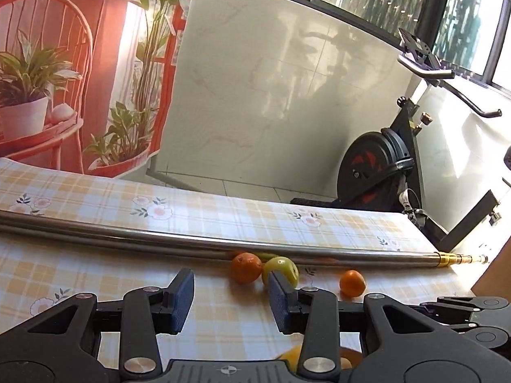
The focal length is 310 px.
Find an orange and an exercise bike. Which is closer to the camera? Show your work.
Orange: pixel (245, 265), depth ≈ 35.5 cm
Exercise bike: pixel (380, 176), depth ≈ 120.8 cm
Comparison: 35.5 < 120.8
Closer: orange
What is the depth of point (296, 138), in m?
1.553
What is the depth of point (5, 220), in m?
0.308
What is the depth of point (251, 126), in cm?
147.4
